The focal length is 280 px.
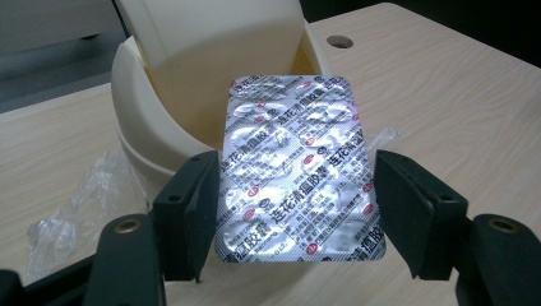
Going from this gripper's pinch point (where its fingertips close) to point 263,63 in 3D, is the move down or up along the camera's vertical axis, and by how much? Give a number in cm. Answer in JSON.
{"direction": "up", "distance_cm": 6.1}

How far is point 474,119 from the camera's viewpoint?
0.390m

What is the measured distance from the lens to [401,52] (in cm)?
50.2

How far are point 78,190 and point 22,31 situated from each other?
151.6 centimetres

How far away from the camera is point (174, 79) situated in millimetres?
138

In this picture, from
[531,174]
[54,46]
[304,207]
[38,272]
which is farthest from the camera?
[54,46]

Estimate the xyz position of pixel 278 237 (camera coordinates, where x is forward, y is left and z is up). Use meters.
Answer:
(0.088, -0.003, -0.027)

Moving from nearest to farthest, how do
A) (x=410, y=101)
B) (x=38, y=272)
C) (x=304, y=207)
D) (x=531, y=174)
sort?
1. (x=304, y=207)
2. (x=38, y=272)
3. (x=531, y=174)
4. (x=410, y=101)

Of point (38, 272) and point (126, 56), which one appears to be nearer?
point (126, 56)

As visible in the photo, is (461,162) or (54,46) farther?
(54,46)

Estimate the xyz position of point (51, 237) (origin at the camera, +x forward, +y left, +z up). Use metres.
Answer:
(0.238, 0.190, -0.073)

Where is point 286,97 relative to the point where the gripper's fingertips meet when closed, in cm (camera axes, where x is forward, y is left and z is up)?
(1.0, 0.3, 3.2)

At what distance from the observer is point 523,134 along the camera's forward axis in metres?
0.374

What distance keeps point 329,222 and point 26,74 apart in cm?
190.1

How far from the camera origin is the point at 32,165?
302 mm

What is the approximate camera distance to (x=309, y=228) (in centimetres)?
8.9

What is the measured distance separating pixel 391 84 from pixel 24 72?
181.1cm

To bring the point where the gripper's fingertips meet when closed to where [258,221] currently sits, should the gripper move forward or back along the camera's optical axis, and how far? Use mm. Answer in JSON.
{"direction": "back", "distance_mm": 23}

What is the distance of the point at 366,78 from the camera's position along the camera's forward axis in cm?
44.1

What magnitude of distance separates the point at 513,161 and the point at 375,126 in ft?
0.558

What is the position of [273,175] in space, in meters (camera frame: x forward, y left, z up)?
(0.098, -0.001, -0.008)

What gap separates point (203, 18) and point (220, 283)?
0.202 meters

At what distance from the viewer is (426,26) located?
1.903 feet

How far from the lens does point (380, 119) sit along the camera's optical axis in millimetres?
379

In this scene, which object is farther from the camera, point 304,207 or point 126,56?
point 126,56

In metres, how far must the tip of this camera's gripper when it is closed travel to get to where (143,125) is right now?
0.075

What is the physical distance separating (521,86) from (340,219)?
544 millimetres
